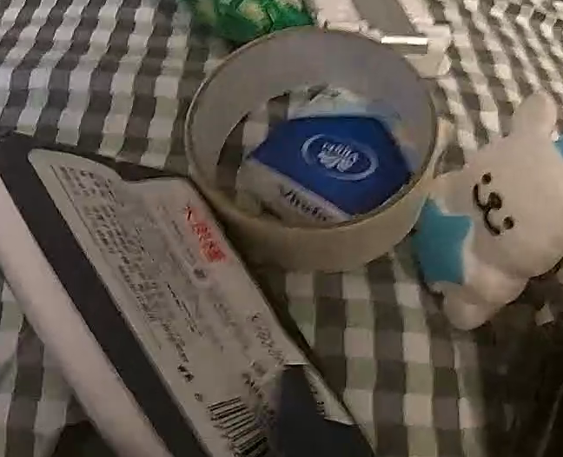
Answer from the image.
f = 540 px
farther target (the white plush toy at (514, 208), the flat black-and-white packet at (141, 329))	the white plush toy
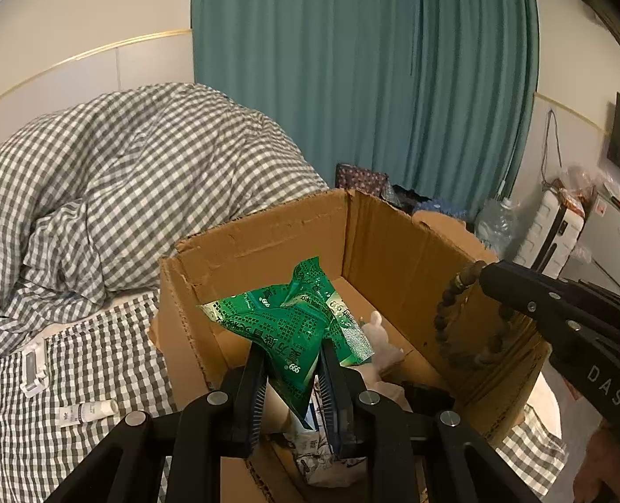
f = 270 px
farther target (pixel (141, 235), the small tube at (87, 412))	pixel (141, 235)
